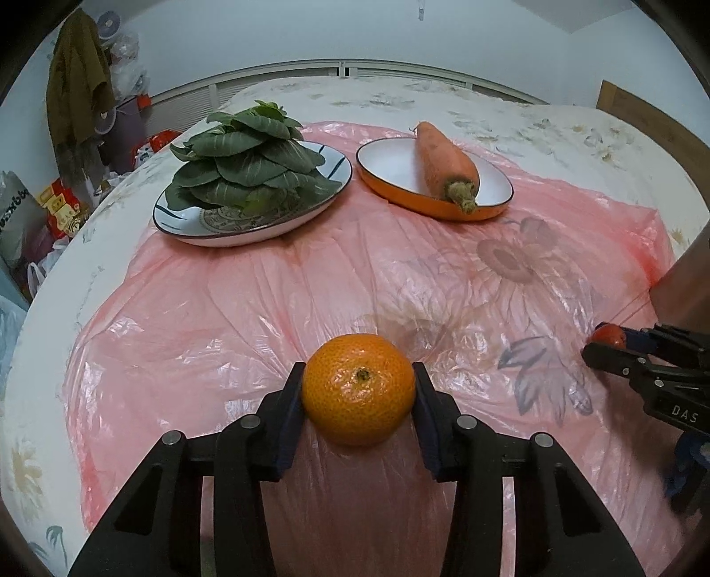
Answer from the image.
If I'm looking through this camera, how far away is the point at (x=533, y=116) (m)?
0.723 metres

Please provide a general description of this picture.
A black gripper holds a round citrus fruit above a table with a floral pattern and a thin plastic covering, with a plate of leafy greens and a dish holding a carrot behind it, and another gripper holding a small red object at the right.

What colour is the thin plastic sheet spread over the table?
Translucent pink.

Need depth of the orange-rimmed dish at (x=400, y=195) from the camera. (Unit: m)
0.215 metres

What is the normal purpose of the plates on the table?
Plates are normally used for holding or serving food.

